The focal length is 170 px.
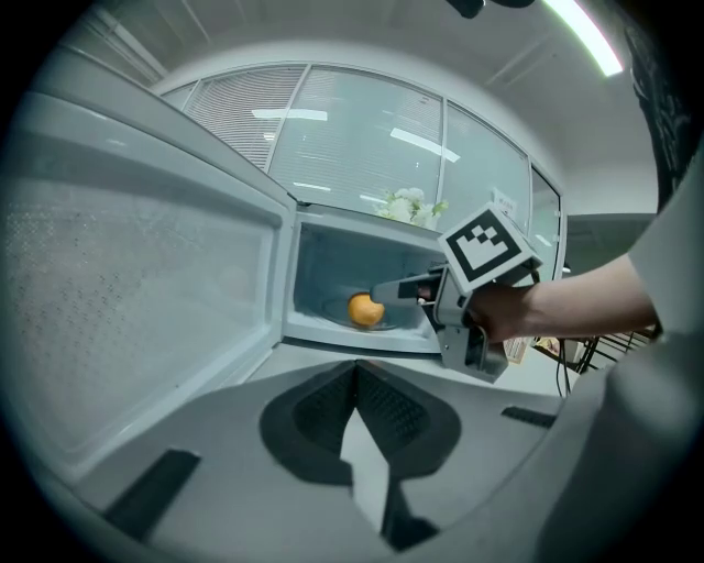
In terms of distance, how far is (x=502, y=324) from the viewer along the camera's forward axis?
4.91 inches

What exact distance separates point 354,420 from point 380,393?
13.2cm

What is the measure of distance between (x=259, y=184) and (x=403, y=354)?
0.372m

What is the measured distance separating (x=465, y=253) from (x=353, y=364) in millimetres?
131

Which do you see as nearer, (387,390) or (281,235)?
(387,390)

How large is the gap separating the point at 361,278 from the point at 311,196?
639 millimetres

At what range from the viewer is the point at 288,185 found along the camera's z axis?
33.63 inches

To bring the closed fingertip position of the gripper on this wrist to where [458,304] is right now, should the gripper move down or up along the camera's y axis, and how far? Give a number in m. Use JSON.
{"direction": "up", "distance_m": 0.032}

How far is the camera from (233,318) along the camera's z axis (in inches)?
6.22

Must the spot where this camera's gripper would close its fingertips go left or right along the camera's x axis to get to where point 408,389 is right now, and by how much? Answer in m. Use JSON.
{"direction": "right", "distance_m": 0.018}

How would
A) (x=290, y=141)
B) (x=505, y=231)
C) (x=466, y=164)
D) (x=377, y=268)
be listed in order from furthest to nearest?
1. (x=466, y=164)
2. (x=290, y=141)
3. (x=377, y=268)
4. (x=505, y=231)

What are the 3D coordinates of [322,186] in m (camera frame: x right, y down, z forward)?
(-0.175, -0.546, 0.876)

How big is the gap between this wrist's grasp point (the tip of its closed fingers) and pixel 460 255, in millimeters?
120

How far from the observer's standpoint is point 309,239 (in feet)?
1.473

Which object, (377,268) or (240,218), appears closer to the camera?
(240,218)

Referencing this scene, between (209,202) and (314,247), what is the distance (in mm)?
389

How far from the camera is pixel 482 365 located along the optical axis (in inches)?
5.16

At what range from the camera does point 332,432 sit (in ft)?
0.243

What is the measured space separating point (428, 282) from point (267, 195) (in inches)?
7.80

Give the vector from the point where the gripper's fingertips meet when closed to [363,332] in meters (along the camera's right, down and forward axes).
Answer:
(0.012, 0.045, 0.193)

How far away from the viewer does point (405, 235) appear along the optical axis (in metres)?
0.272

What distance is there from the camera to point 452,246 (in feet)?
0.465

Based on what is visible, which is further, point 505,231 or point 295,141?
point 295,141

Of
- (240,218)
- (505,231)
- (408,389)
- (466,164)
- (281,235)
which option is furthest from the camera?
(466,164)

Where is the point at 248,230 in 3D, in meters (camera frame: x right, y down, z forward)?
(-0.112, -0.054, 0.156)

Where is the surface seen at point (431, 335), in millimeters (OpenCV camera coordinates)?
(159, 112, 309)

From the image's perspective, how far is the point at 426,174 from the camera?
3.014 feet
